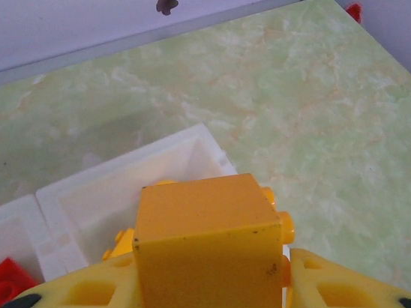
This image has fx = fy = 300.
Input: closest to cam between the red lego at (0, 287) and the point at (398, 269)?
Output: the red lego at (0, 287)
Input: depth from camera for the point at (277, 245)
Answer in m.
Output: roughly 0.077m
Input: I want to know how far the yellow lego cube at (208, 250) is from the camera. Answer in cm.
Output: roughly 7.5cm
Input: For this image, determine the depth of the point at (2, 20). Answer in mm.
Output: roughly 283mm
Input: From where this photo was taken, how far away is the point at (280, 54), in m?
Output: roughly 0.398m
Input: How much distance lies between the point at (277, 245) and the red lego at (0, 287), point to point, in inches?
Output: roughly 8.0in
